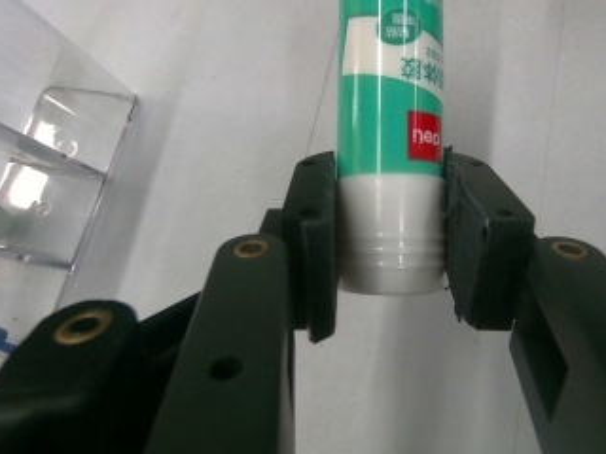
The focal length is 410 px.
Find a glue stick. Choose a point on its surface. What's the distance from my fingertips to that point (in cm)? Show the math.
Where the fingertips would meet: at (377, 209), depth ~ 10.8 cm
Glue stick: at (391, 33), depth ~ 7.9 cm
Forward = object depth - fingertip depth = 7.9 - 10.8 = -2.9 cm
Right of the fingertips ~ 0.1 cm
Down from the fingertips ~ -3.3 cm
Distance = sqrt(forward**2 + right**2 + down**2) = sqrt((-2.9)**2 + 0.1**2 + (-3.3)**2) = 4.4 cm
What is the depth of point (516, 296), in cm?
7.3
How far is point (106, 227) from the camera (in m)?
0.177
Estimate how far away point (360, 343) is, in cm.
14.5
